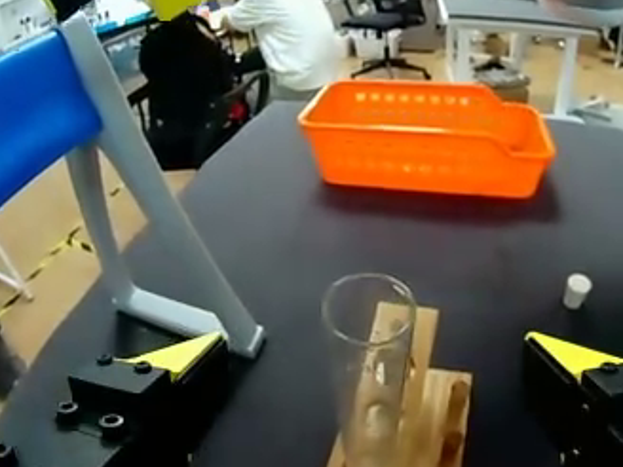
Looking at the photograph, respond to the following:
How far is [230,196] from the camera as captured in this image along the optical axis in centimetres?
51.3

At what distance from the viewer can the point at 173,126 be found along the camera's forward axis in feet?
4.166

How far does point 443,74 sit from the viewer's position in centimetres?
288.4

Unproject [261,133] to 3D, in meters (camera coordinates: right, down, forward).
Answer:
(-0.085, -0.161, 0.645)

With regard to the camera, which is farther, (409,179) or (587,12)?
(409,179)

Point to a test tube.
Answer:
(369, 363)

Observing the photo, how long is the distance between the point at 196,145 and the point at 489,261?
1050 millimetres

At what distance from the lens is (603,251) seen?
0.341 metres

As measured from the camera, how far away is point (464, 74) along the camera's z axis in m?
1.682

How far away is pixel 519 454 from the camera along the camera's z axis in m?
0.219

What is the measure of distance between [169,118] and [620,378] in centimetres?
139.0

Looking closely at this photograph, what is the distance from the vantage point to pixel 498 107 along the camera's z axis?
1.603ft

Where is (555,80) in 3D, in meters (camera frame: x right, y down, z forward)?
(1.979, -1.237, 2.692)

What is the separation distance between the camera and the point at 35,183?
244.9 centimetres

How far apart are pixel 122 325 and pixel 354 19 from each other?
114.46 inches

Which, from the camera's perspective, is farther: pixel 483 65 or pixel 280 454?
pixel 483 65

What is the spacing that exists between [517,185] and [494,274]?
0.424 ft
